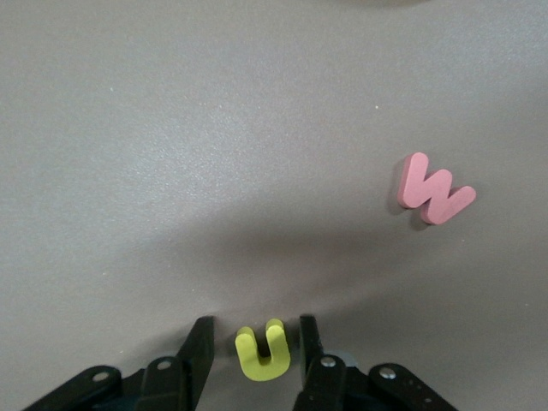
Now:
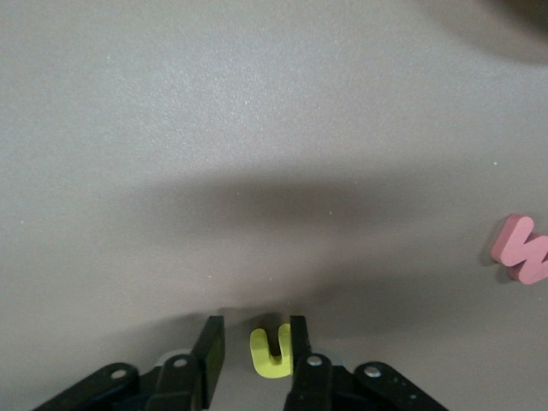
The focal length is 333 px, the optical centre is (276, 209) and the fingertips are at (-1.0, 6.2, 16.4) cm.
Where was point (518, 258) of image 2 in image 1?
[422, 196]
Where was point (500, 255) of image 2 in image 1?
[403, 197]
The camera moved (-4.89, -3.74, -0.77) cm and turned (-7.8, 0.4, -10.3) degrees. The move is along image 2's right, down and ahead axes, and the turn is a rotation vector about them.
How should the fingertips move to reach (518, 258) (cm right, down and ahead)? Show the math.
Same point in image 1: (422, 196)
Lens distortion: small
Without the rotation = (422, 196) rotated by (7.8, -0.4, 10.3) degrees = (425, 177)
Parallax in x = 425 − 518 = -93 px
Pixels from centre = 425 − 276 = 149 px
Depth = (focal length × move right − pixels from centre × move ahead) / parallax = (333 × (-4.89) − 149 × (-0.77)) / (-93) = (-1628.37 − (-114.73)) / (-93) = -1513.64 / (-93) = 16.3 cm
Right of the camera ≈ 12.0 cm
Down from the camera ≈ 2.4 cm
From the fingertips = (right, down, depth) − fingertips = (12.0, 2.4, 16.3) − (-1.0, 6.2, 16.4) = (13.0, -3.8, -0.1) cm
Would the fingertips close on that exact spot? no
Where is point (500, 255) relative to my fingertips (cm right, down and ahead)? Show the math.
Same point in image 1: (403, 197)
Lens distortion: small
Without the rotation = (403, 197) rotated by (7.8, -0.4, 10.3) degrees = (406, 174)
Parallax in x = 406 − 500 = -94 px
Pixels from centre = 406 − 276 = 130 px
Depth = (focal length × move right − pixels from centre × move ahead) / parallax = (333 × (-4.89) − 130 × (-0.77)) / (-94) = (-1628.37 − (-100.1)) / (-94) = -1528.27 / (-94) = 16.3 cm
Right of the camera = (x − centre x) × depth / focal length = (500 − 276) × 16.3 / 333 = 11.0 cm
Down from the camera = (y − centre y) × depth / focal length = (255 − 209) × 16.3 / 333 = 2.3 cm
From the fingertips = (right, down, depth) − fingertips = (11.0, 2.3, 16.3) − (-1.0, 6.2, 16.4) = (12.0, -3.9, -0.1) cm
Would the fingertips close on that exact spot? no
